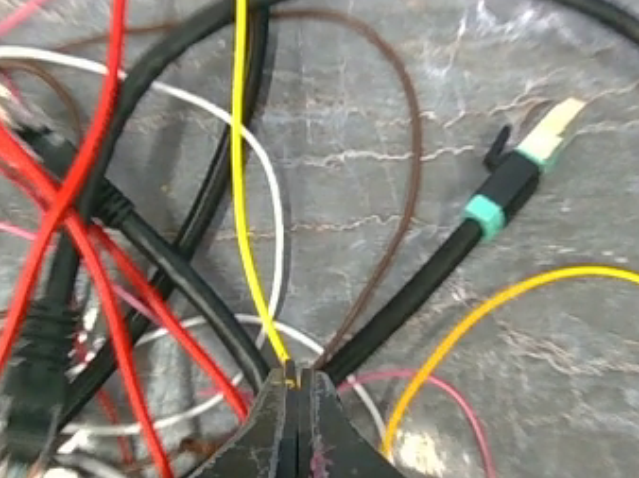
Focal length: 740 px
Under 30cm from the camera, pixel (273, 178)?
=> yes
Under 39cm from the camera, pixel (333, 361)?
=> yes
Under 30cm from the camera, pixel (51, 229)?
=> yes
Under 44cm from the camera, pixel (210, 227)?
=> yes
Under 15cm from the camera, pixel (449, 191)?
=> no
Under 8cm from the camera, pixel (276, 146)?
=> no
